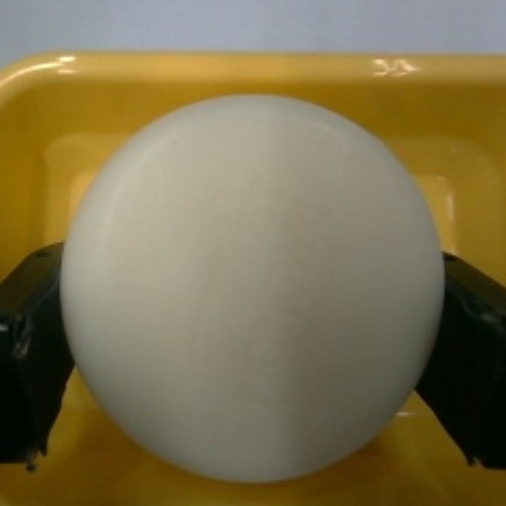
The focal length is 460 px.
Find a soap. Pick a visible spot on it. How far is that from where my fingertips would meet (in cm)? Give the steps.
Where the fingertips would meet: pixel (227, 277), depth ≈ 11.2 cm
Soap: pixel (251, 281), depth ≈ 6.4 cm
Forward = object depth - fingertip depth = 6.4 - 11.2 = -4.8 cm
Right of the fingertips ≈ 0.0 cm
Down from the fingertips ≈ -0.2 cm
Distance = √(forward² + right² + down²) = √((-4.8)² + 0.0² + (-0.2)²) = 4.8 cm
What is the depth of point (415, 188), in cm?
6.9
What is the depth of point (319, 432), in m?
0.07
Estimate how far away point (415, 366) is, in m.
0.07
